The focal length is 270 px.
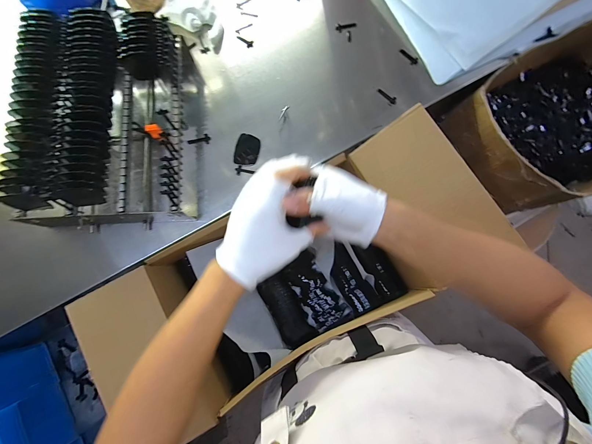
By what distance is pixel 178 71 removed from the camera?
432 millimetres

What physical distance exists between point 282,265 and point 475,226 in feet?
0.970

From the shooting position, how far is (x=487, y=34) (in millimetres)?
482

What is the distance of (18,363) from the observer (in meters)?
0.454

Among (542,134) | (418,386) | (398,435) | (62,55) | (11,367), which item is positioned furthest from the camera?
(542,134)

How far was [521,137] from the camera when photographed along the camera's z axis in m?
0.552

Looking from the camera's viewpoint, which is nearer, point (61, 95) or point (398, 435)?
point (398, 435)

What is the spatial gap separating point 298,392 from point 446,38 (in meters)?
0.605

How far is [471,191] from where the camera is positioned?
0.389 metres

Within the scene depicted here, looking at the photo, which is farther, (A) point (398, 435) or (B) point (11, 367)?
(B) point (11, 367)

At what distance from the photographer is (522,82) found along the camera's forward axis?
1.866 ft

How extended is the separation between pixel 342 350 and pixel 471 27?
603 mm

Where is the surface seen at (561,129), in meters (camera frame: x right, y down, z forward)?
(0.550, -0.191, 0.552)

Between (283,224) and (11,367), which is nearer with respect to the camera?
(283,224)

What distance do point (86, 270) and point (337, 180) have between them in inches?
25.84

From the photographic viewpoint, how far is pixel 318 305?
51.6 cm

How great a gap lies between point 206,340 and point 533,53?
0.817m

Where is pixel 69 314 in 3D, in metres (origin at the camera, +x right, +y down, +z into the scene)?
(-0.344, 0.141, 0.406)

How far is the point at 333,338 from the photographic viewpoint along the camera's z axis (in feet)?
1.392

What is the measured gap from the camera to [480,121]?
0.498 m

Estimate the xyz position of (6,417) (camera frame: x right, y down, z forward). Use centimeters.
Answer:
(-42.1, 28.4, 38.7)

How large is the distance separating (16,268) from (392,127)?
730 mm

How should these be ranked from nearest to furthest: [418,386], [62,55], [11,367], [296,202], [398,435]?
[398,435]
[418,386]
[296,202]
[62,55]
[11,367]
